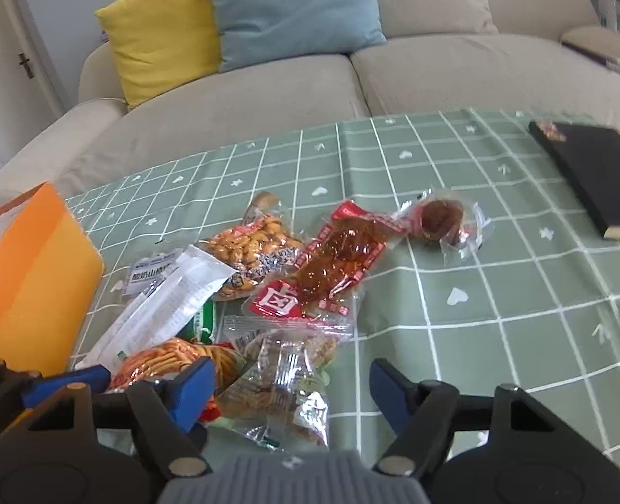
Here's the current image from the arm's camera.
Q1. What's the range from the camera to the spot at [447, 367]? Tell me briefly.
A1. The spot at [447, 367] sits 181mm from the camera.

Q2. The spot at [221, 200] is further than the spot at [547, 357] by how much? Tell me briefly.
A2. Along the optical axis, the spot at [221, 200] is offset behind the spot at [547, 357] by 202mm.

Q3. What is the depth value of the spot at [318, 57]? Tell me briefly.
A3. The range from the camera to the spot at [318, 57] is 754mm.

